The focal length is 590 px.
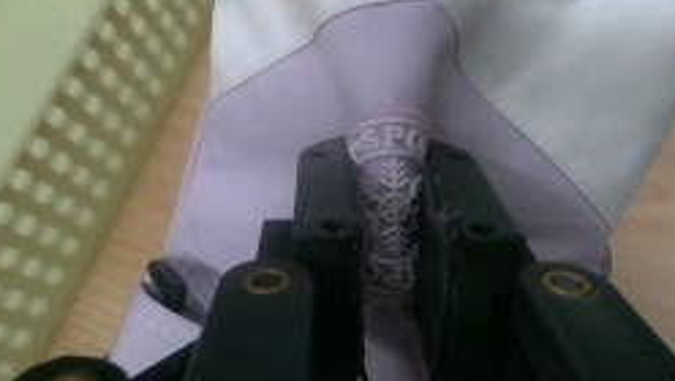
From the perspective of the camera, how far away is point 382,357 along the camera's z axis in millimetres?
92

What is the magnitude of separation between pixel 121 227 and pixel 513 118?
238 millimetres

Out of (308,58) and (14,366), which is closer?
(308,58)

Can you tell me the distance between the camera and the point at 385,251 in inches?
3.72

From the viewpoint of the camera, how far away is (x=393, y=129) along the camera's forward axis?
9.7 cm

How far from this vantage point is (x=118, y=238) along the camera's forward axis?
297 millimetres

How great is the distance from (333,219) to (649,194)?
211mm

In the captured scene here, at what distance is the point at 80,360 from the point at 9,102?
0.350 metres

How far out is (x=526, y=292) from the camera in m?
0.070

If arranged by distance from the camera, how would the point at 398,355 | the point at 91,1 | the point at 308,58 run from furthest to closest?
the point at 91,1 > the point at 308,58 > the point at 398,355

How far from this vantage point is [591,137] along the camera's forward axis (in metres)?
0.112

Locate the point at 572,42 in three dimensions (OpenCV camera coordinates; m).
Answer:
(0.044, -0.028, 0.109)

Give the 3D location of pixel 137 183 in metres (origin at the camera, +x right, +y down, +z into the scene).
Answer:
(-0.105, -0.004, 0.307)

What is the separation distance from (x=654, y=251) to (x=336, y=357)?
202mm

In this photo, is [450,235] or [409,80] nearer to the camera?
[450,235]

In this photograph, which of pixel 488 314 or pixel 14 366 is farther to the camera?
pixel 14 366

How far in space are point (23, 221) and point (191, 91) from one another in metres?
0.115

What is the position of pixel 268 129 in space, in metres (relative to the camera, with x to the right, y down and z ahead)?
(-0.014, -0.012, 0.119)

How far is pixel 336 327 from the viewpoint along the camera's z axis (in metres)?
0.078

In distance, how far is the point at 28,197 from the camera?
9.59 inches

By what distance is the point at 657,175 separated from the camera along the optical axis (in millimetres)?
248

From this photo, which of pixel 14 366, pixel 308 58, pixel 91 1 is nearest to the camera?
pixel 308 58

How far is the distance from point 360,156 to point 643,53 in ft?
0.186
